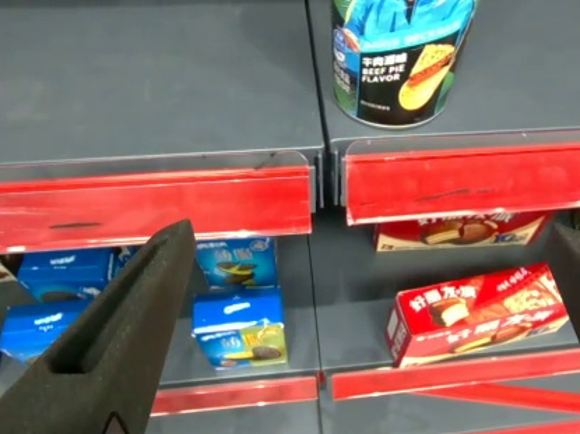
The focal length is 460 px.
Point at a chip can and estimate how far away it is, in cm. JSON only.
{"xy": [396, 35], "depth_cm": 20.6}
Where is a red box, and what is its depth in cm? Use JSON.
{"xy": [461, 316], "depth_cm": 52.1}
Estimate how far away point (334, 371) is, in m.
0.60
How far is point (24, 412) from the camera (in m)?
0.07
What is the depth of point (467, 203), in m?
0.26
